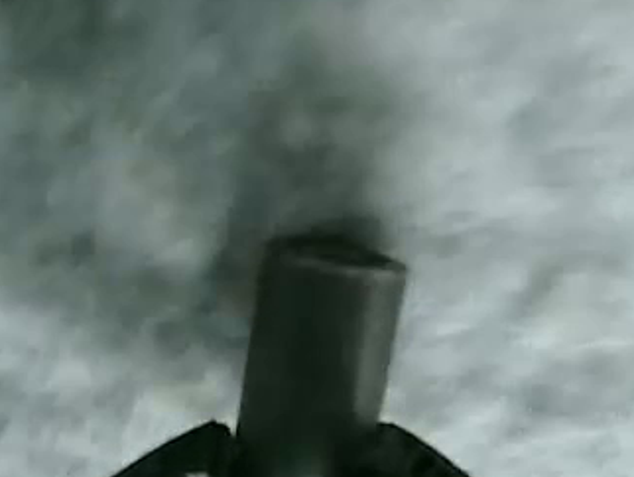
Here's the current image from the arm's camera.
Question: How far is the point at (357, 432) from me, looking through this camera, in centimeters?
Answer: About 11.3cm.

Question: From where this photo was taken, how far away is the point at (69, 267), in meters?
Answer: About 0.122m.

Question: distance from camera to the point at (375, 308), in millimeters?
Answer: About 108mm.

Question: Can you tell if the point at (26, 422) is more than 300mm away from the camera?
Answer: No.

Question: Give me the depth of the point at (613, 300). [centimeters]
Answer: About 12.0cm.

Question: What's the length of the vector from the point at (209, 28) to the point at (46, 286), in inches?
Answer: About 1.7in.

